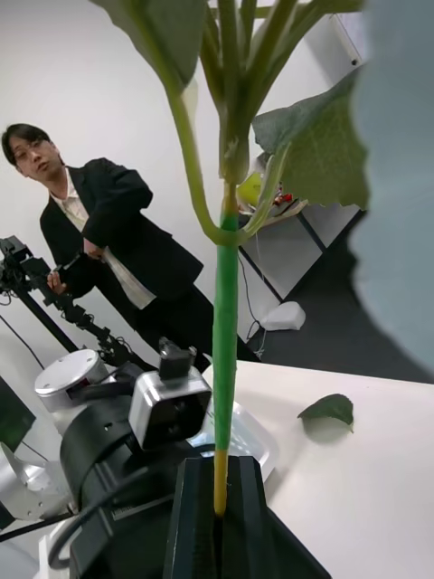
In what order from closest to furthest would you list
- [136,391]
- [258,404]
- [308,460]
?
[136,391], [308,460], [258,404]

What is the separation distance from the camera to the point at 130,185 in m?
1.17

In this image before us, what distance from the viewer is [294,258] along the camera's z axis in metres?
2.80

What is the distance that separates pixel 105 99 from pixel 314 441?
2.16m

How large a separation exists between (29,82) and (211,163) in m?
1.12

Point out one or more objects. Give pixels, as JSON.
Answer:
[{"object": "long stem", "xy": [224, 362]}]

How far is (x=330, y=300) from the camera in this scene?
2.33 meters

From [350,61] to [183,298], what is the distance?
9.660 ft

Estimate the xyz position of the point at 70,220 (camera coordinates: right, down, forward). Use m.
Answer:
(-0.523, -0.259, 1.303)

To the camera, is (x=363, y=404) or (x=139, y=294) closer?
(x=363, y=404)

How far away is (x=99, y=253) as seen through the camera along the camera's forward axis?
1253 mm

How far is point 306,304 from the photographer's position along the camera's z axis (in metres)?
2.48

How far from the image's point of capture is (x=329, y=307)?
2.27 metres

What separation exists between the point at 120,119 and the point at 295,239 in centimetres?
151.6

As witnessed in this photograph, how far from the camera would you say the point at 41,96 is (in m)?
1.88

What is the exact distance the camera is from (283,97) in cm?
275.9

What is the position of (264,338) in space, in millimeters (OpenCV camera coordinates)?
(365, 337, 2498)

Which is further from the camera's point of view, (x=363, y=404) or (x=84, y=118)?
(x=84, y=118)
